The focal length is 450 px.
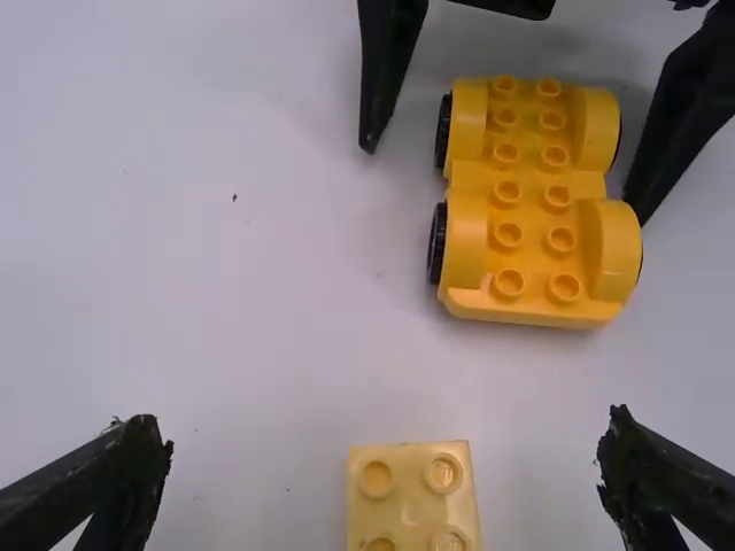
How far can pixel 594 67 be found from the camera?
203 mm

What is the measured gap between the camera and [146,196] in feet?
0.571

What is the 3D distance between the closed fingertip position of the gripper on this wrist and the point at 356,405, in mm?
46

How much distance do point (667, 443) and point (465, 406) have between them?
6.6 cm

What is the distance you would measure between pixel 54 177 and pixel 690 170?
0.255 meters

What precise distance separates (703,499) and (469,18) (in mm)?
221

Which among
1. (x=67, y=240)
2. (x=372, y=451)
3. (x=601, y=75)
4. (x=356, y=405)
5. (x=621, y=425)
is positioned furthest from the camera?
(x=601, y=75)

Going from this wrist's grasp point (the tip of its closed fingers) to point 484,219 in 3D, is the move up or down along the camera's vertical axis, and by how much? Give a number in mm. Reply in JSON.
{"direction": "up", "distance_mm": 52}

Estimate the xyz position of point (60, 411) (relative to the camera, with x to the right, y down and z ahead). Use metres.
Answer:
(-0.100, 0.041, 0.139)

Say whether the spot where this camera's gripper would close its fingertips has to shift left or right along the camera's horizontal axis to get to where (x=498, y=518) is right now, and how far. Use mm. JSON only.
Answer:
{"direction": "right", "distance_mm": 34}

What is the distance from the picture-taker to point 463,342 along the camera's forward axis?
14.8 cm

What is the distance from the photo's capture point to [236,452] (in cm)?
13.4

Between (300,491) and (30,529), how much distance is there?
79mm

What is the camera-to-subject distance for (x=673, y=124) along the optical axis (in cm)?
14.2

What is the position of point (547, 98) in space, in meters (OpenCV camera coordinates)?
(0.061, -0.066, 0.161)

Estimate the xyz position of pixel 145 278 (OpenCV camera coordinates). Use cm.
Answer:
(-8.3, -0.1, 15.9)

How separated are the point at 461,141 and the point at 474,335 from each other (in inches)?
2.63

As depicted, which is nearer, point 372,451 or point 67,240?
point 372,451

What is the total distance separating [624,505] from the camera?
8.6 cm

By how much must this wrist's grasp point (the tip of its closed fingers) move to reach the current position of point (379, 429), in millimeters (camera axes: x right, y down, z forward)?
(0, 11, 42)

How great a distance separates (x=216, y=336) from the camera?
0.149 m

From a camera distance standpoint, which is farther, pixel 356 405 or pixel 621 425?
pixel 356 405

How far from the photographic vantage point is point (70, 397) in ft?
0.463

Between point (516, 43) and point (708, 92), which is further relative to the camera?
point (516, 43)

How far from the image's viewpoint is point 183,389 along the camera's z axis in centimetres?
14.2

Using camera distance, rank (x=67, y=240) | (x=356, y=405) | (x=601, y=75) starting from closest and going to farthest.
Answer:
(x=356, y=405)
(x=67, y=240)
(x=601, y=75)
